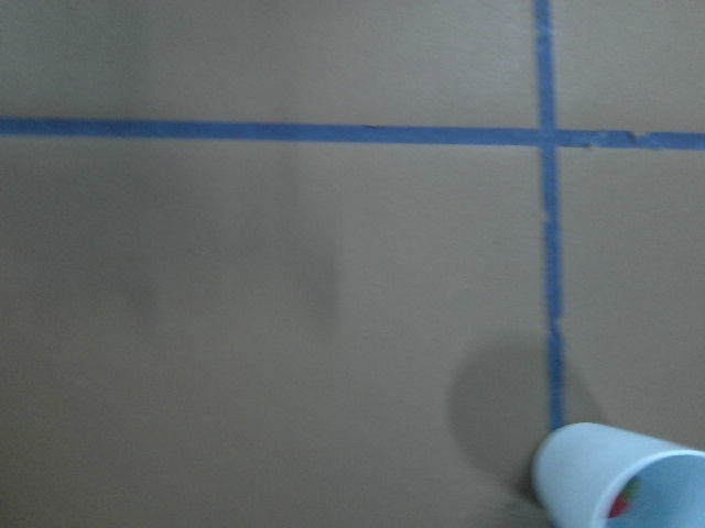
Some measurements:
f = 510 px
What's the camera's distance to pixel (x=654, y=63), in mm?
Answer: 291mm or so.
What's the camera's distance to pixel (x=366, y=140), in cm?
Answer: Maybe 28.5cm.
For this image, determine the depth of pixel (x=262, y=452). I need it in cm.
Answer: About 27.9cm from the camera.
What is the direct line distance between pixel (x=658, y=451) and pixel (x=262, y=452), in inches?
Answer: approx 7.5in
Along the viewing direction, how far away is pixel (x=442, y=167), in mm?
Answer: That's 286mm.
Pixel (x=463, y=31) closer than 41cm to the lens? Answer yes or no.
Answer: yes
